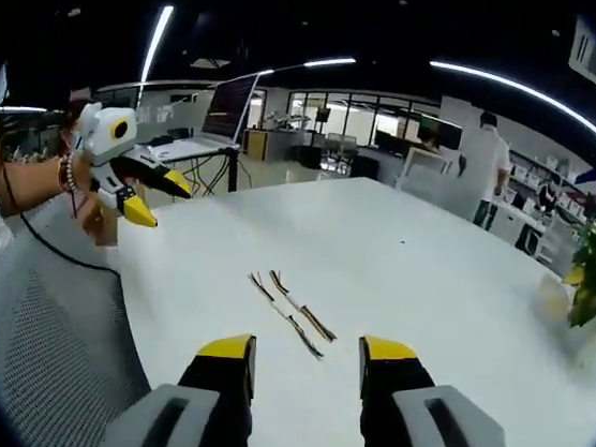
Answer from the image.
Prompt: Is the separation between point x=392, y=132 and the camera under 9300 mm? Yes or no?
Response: Yes.

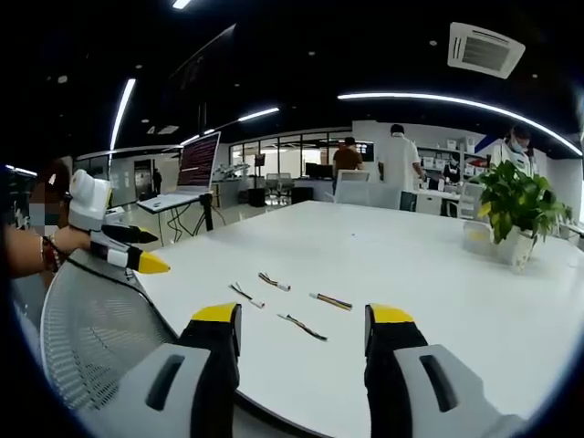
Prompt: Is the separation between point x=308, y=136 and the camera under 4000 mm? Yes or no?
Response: No.

